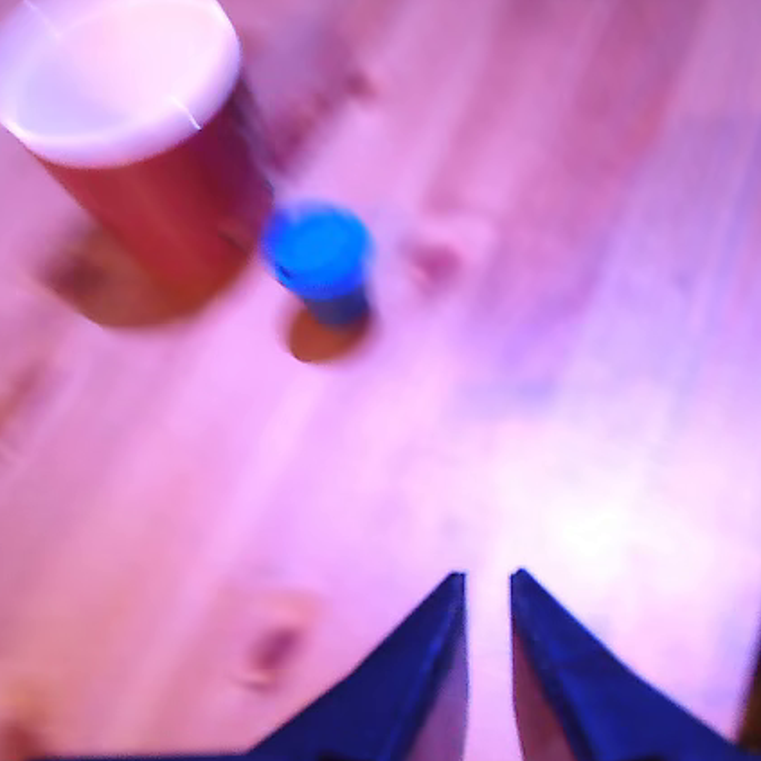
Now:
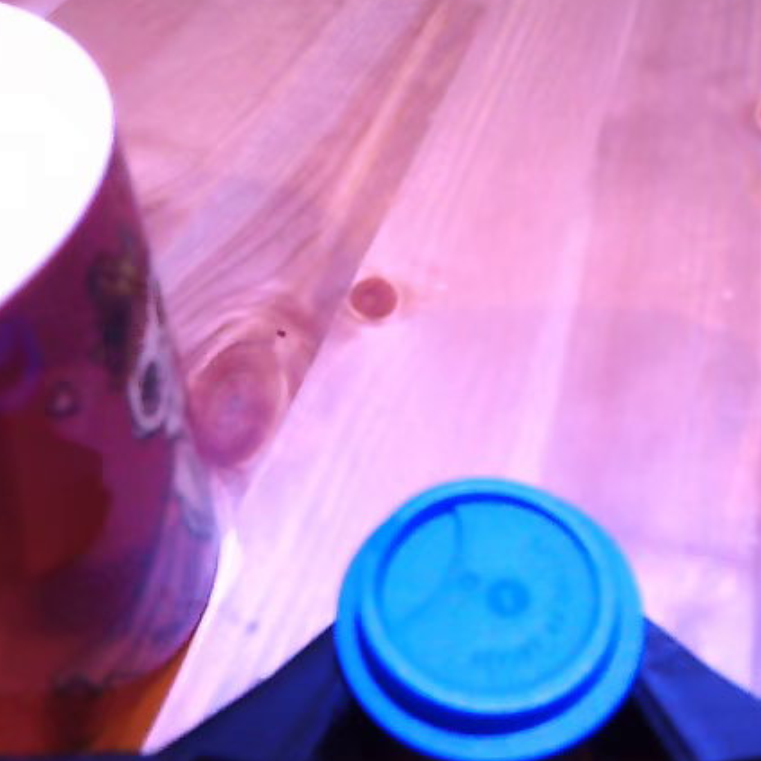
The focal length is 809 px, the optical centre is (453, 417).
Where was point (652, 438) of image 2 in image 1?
[439, 133]
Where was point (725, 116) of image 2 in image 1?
out of view
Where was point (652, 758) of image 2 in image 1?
on the gripper
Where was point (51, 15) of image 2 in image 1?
out of view
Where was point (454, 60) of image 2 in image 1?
out of view
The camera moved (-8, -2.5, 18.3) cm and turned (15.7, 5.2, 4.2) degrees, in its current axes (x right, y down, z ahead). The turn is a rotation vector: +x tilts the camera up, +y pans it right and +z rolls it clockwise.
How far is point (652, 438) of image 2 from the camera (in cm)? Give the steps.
In image 1: (439, 133)
Lens distortion: small
Without the rotation = (439, 133) rotated by (-15.7, -5.2, -4.2) degrees = (356, 369)
Shift in x = 356 - 652 = -296 px
Pixels from centre = 356 - 453 = -97 px
Depth = (focal length × move right - pixels from centre × move ahead) / shift = (809 × (-8) - (-97) × 18.3) / (-296) = (-6472 - (-1775.1)) / (-296) = -4696.9 / (-296) = 15.9 cm
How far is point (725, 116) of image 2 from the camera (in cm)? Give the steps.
In image 1: out of view, so can't triangulate
Depth by eye ≈ 23.6 cm
